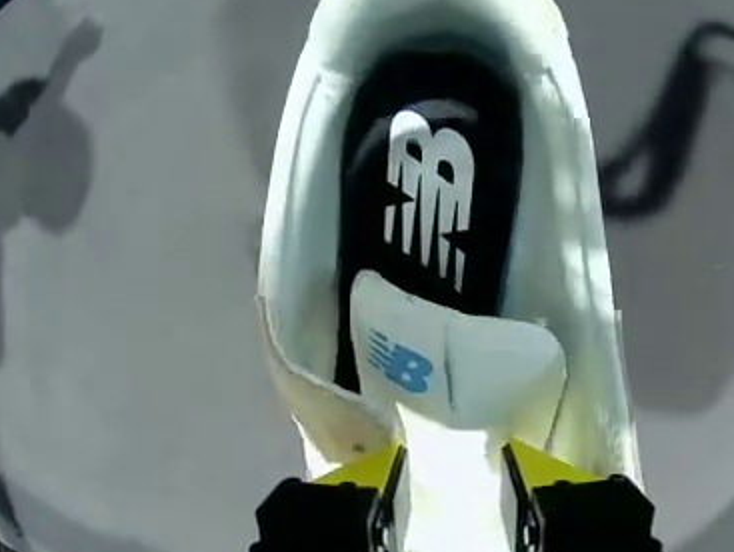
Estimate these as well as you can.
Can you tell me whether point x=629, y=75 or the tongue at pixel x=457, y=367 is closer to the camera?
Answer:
tongue at pixel x=457, y=367
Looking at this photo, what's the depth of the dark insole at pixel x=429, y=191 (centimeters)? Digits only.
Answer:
13.8
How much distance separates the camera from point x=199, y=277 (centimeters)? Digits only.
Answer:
20.4
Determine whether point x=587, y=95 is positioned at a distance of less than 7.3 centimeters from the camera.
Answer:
No
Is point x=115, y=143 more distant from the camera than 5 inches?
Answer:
Yes
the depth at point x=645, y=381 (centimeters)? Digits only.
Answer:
17.5
